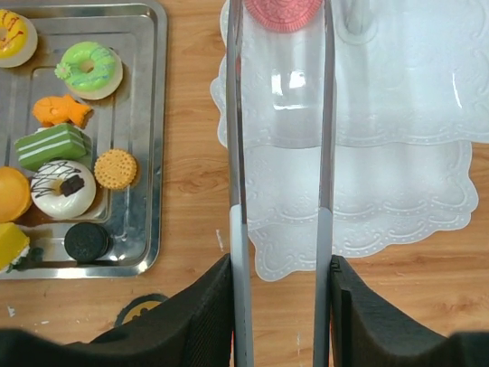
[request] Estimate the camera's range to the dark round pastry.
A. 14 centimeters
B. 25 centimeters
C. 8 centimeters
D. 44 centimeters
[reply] D.
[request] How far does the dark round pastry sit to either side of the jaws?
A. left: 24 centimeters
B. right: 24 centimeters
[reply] A.
